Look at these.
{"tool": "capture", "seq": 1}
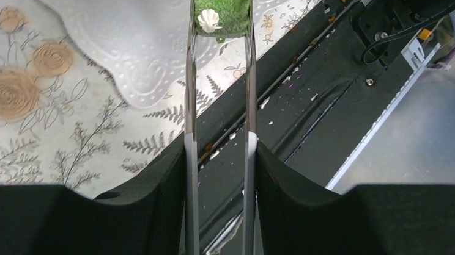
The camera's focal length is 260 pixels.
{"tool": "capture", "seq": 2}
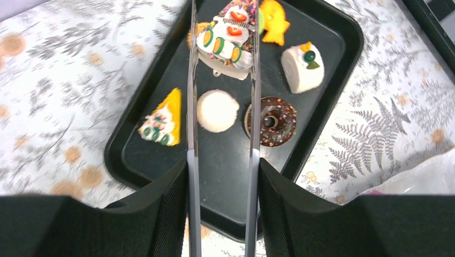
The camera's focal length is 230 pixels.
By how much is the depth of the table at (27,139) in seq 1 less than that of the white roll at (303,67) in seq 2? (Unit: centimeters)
8.2 cm
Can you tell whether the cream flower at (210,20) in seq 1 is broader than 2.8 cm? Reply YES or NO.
NO
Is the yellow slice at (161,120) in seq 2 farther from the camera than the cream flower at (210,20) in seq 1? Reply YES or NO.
YES
